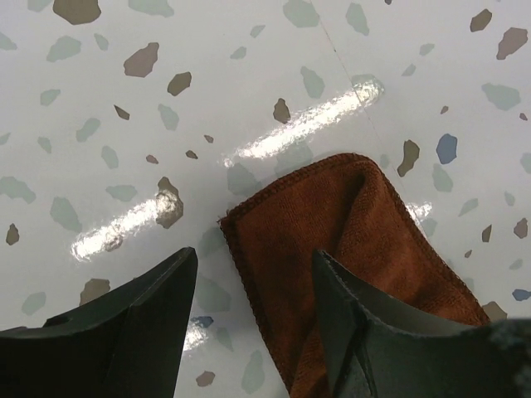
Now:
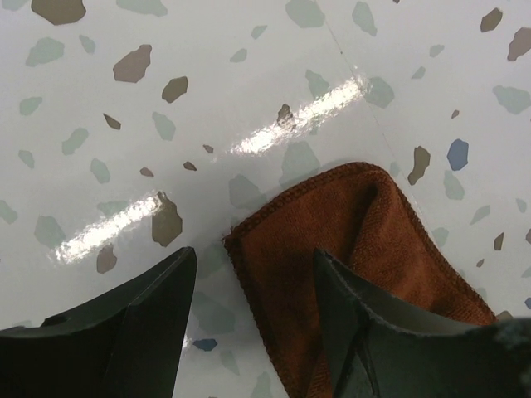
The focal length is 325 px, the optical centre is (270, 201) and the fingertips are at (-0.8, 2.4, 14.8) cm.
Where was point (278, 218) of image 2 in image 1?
[271, 204]
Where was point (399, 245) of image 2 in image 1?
[385, 231]
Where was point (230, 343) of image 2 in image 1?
[225, 321]
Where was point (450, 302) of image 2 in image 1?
[435, 288]
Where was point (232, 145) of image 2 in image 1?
[231, 136]
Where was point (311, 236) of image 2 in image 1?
[303, 222]
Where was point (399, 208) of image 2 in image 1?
[386, 197]
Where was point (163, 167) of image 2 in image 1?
[167, 154]
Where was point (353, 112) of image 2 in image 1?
[345, 106]
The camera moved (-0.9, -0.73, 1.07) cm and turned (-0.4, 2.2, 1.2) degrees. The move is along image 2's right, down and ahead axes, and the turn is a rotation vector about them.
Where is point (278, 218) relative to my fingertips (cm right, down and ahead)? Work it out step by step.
In image 1: (271, 204)
Lens distortion: small
With the camera's turn undone = (271, 204) rotated by (0.4, -2.2, -1.2) degrees = (259, 202)
Disparity in x = 259 − 278 = -19 px
Pixels from centre = 259 − 270 = -11 px
Depth = (focal length × move right − pixels from centre × move ahead) / disparity = (325 × (-0.9) − (-11) × 1.07) / (-19) = (-292.5 − (-11.77)) / (-19) = -280.73 / (-19) = 14.8 cm
Right of the camera = (x − centre x) × depth / focal length = (278 − 270) × 14.8 / 325 = 0.4 cm
Down from the camera = (y − centre y) × depth / focal length = (218 − 201) × 14.8 / 325 = 0.8 cm
Offset = (right, down, depth) − fingertips = (0.4, 0.8, 14.8) − (-0.8, 2.4, 14.8) = (1.2, -1.6, 0.0) cm
Between the fingers? maybe
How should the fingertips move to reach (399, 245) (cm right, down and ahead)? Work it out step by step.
In image 1: (385, 231)
Lens distortion: small
With the camera's turn undone = (385, 231) rotated by (0.4, -2.2, -1.2) degrees = (372, 226)
Disparity in x = 372 − 399 = -27 px
Pixels from centre = 372 − 270 = 102 px
Depth = (focal length × move right − pixels from centre × move ahead) / disparity = (325 × (-0.9) − 102 × 1.07) / (-27) = (-292.5 − 109.14) / (-27) = -401.64 / (-27) = 14.9 cm
Right of the camera = (x − centre x) × depth / focal length = (399 − 270) × 14.9 / 325 = 5.9 cm
Down from the camera = (y − centre y) × depth / focal length = (245 − 201) × 14.9 / 325 = 2.0 cm
Offset = (right, down, depth) − fingertips = (5.9, 2.0, 14.9) − (-0.8, 2.4, 14.8) = (6.7, -0.4, 0.1) cm
Between the fingers? no
